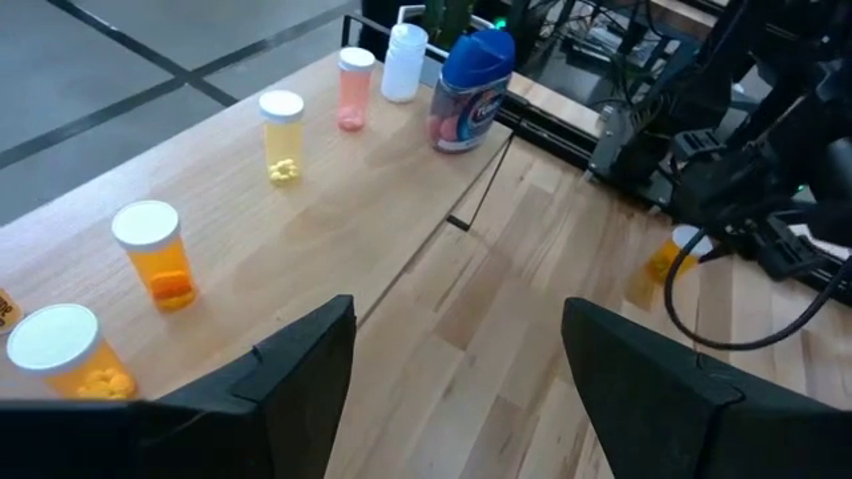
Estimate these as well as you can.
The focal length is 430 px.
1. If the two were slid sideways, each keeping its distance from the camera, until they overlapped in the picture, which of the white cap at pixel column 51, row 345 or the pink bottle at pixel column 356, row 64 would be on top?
the white cap
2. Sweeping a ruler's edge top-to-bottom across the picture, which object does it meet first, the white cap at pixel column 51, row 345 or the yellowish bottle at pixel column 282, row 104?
the yellowish bottle
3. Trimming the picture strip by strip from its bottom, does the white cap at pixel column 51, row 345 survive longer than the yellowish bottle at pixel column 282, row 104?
no
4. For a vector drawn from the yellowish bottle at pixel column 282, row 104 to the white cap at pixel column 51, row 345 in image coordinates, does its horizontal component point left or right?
left
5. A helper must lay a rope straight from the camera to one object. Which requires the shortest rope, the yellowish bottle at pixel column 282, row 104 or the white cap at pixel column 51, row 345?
the white cap
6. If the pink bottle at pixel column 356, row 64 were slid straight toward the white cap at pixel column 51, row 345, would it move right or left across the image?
left
